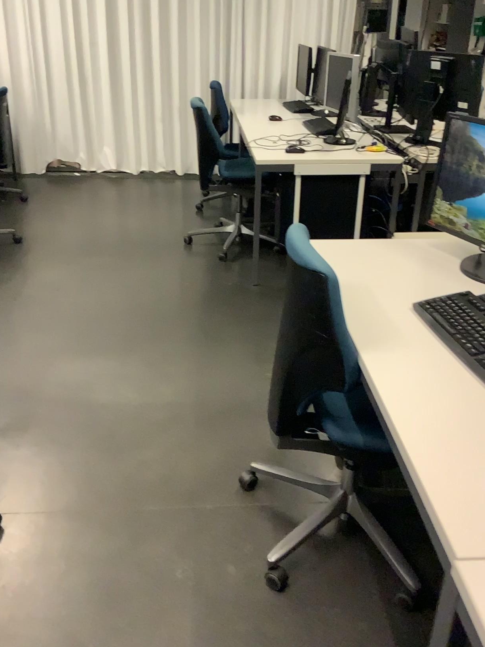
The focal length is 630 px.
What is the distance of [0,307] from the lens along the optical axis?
3.32 m

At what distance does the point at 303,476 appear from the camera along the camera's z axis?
2.12 meters

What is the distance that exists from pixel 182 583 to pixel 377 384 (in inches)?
33.5

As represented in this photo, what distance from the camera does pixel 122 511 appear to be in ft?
6.65

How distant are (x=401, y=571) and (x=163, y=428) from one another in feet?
3.37

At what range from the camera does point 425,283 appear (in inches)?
72.8

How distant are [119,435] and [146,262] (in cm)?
174

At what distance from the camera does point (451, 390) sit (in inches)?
53.4

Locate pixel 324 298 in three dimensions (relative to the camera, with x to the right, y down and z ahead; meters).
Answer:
(0.19, -0.06, 1.48)

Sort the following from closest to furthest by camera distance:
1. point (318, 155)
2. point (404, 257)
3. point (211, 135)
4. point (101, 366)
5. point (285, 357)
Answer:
point (285, 357)
point (404, 257)
point (101, 366)
point (318, 155)
point (211, 135)

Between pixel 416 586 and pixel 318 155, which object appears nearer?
pixel 416 586

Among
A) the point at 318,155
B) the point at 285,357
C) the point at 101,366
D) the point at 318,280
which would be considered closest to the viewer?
the point at 318,280

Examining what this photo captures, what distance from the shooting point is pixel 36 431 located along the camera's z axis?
2.38 meters

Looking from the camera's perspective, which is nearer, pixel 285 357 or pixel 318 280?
pixel 318 280

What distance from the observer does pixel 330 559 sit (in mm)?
1869

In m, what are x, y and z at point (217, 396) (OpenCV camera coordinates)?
(-0.10, 0.30, 2.63)

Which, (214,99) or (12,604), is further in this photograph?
(214,99)

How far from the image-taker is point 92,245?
4174 millimetres

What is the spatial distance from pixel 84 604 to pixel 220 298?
200 cm

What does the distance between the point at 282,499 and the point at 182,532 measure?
0.35m

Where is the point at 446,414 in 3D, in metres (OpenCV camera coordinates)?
(0.41, 0.18, 1.28)

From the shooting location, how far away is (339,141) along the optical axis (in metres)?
3.86

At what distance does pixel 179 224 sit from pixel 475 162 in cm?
296
